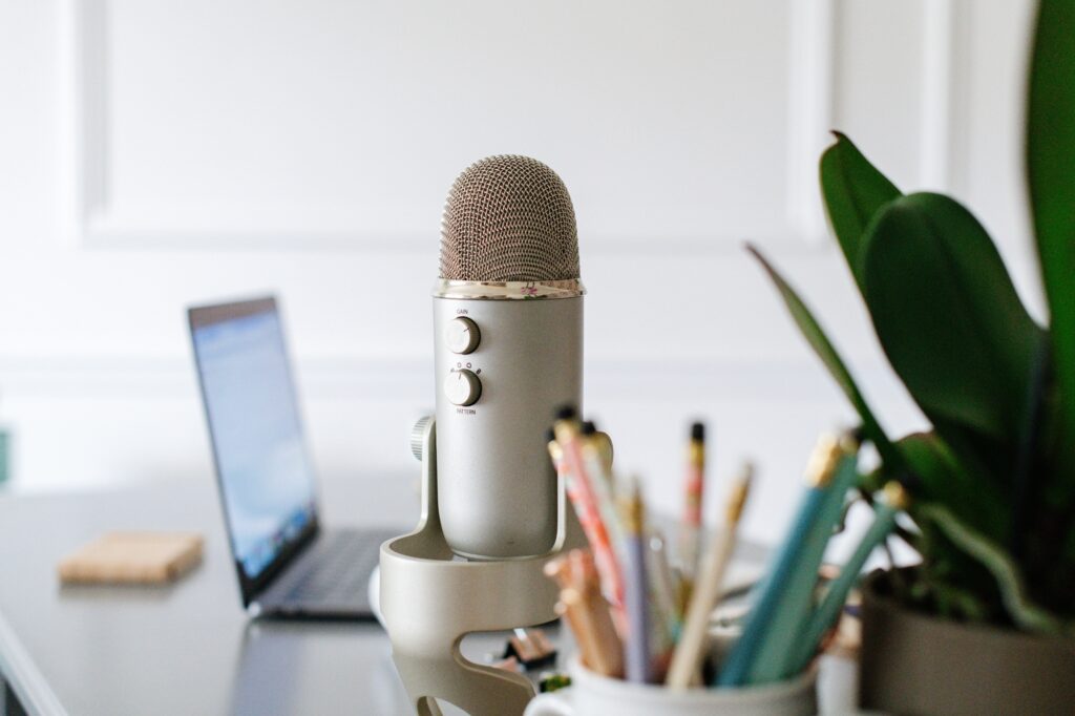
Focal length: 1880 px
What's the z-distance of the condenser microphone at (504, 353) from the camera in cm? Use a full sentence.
The z-distance from the camera to the condenser microphone at (504, 353) is 88.1 centimeters.
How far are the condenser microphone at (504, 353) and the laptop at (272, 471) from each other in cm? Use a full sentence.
In the real scene, the condenser microphone at (504, 353) and the laptop at (272, 471) are separated by 50.8 centimeters, point to point.
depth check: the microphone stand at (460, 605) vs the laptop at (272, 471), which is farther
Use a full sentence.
Between the microphone stand at (460, 605) and the laptop at (272, 471), the object deeper in the scene is the laptop.
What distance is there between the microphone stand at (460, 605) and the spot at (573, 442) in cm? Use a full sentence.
The direct distance between the microphone stand at (460, 605) and the spot at (573, 442) works out to 18.5 centimeters.
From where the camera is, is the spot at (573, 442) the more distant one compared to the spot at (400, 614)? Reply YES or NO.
NO
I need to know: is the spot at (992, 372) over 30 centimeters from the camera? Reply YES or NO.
YES
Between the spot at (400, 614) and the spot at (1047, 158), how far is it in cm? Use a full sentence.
Between the spot at (1047, 158) and the spot at (400, 614), the distance is 36.4 centimeters.
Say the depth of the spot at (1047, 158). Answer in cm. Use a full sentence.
In this image, the depth of the spot at (1047, 158) is roughly 70.3 centimeters.
